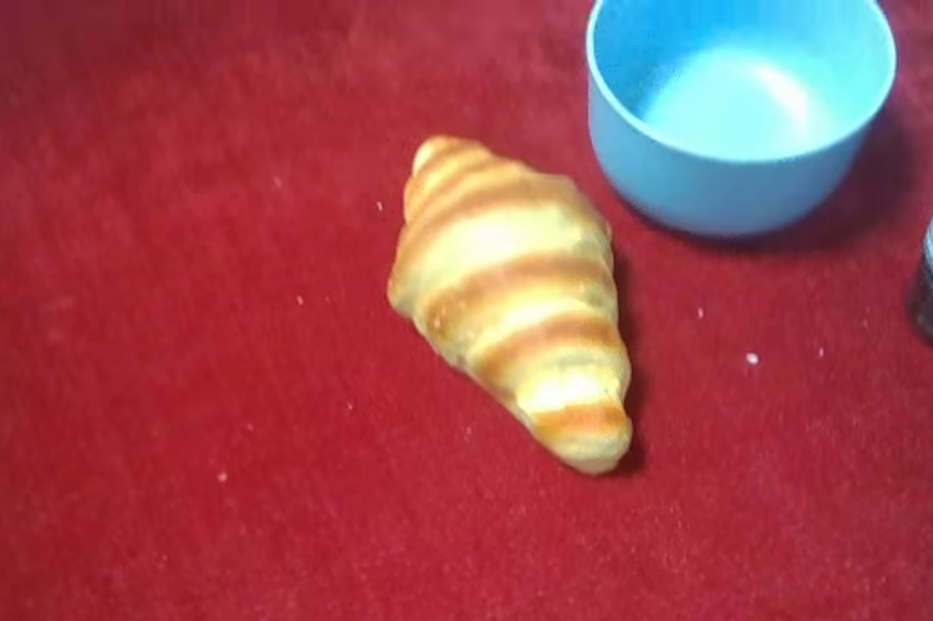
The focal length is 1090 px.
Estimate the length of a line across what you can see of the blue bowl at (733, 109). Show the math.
Physical size ≈ 9.5 cm
Edge pixels: (589, 118), (874, 118)
Apparent size = 874 − 589 = 285 px
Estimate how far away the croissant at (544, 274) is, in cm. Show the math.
Physical size ≈ 7.2 cm
Edge pixels: (460, 371), (598, 213)
Apparent size = √((598 − 460)² + (371 − 213)²) = 210 px
Depth = focal length × physical size / apparent size = 1090 × 7.2 / 210 = 37.4 cm
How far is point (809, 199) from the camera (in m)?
0.389
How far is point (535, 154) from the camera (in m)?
0.432
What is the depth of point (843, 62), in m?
0.404
